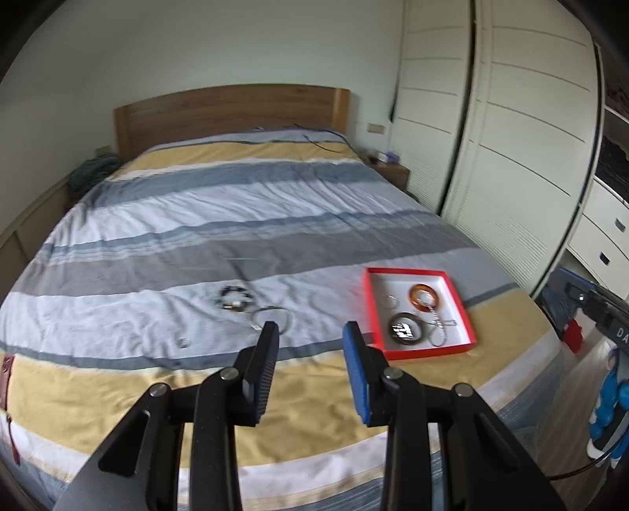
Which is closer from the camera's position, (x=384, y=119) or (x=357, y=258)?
(x=357, y=258)

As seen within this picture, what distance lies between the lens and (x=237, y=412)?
65 millimetres

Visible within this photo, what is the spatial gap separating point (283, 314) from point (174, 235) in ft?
1.380

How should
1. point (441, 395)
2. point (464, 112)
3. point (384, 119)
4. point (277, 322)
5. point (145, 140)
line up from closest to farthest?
1. point (441, 395)
2. point (277, 322)
3. point (464, 112)
4. point (145, 140)
5. point (384, 119)

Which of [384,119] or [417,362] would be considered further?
[384,119]

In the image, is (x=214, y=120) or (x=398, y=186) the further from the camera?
(x=398, y=186)

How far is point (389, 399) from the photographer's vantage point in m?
0.071

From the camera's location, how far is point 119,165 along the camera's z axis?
127.0 cm

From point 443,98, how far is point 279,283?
68.28 inches

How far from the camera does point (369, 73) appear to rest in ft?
4.958

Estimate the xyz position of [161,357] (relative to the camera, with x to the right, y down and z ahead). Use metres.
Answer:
(-0.255, 0.157, 0.333)

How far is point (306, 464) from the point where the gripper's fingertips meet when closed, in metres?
0.248

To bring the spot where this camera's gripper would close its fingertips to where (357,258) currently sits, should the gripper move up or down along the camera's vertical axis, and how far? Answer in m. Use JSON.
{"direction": "up", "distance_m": 0.049}

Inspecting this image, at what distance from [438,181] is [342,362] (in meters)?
1.628

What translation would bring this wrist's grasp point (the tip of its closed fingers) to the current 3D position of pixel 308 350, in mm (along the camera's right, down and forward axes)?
(-6, 109, 256)

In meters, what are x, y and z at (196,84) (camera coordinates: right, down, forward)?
(-0.826, -1.295, 1.227)

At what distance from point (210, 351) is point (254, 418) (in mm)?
343

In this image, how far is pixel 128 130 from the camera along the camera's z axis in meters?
1.211

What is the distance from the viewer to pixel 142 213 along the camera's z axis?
717 mm

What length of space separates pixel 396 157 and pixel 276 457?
212.2 centimetres

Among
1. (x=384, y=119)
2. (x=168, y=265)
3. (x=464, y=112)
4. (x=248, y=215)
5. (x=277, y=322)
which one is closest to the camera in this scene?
(x=277, y=322)

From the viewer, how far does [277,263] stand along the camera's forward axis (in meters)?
0.552

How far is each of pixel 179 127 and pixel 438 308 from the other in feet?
6.126

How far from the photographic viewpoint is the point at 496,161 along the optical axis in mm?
1004

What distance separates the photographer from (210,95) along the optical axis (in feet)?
4.261

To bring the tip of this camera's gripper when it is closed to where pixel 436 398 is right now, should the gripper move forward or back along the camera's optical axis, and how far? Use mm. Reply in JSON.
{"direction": "back", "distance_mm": 63}

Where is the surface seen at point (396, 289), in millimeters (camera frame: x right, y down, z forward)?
(189, 56, 512)
